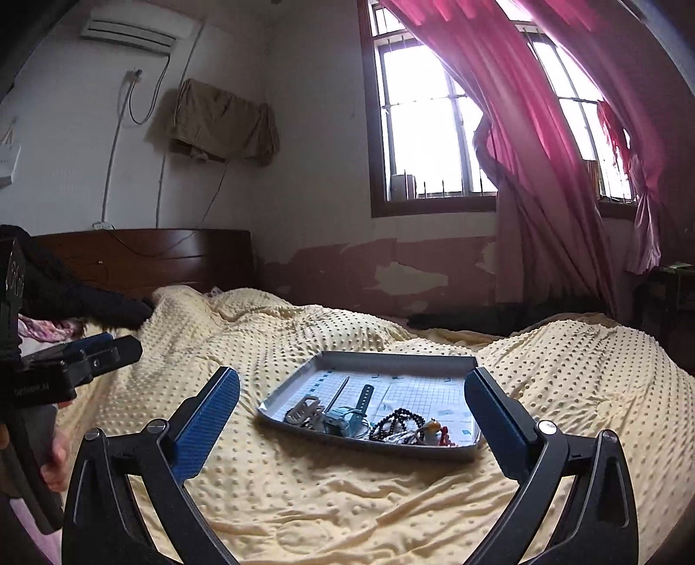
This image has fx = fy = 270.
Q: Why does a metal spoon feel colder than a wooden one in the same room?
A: Metal conducts heat away from your hand faster than wood does.
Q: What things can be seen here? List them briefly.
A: Bed, tray, beaded bracelet, pink curtains, window, headboard, air conditioner, gripper jaws
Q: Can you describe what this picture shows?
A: A gripper's two jaws face a shallow tray of small items and jewellery on a bed with a bumpy cream cover, in a room with pink curtains at a barred window.
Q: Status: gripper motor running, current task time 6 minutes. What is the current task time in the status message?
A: The current task time is 6 minutes.
Q: How far does the point near [431, 428] sit from the grey tray near [435, 452]? Use mm. Digits only.
A: 52
Q: What's the straight distance from the grey-blue watch near [354, 411] over to the thin pin near [338, 393]? Use mm. Digits only.
A: 108
